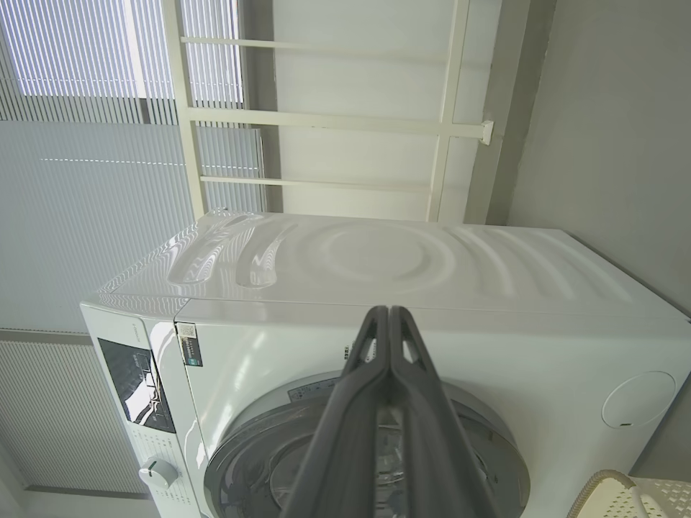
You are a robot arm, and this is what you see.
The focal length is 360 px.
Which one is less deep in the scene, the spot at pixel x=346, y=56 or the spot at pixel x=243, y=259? spot at pixel x=243, y=259
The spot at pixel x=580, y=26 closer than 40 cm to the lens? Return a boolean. false
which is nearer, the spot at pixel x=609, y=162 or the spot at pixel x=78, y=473 spot at pixel x=609, y=162
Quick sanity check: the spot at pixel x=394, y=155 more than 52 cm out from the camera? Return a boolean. true
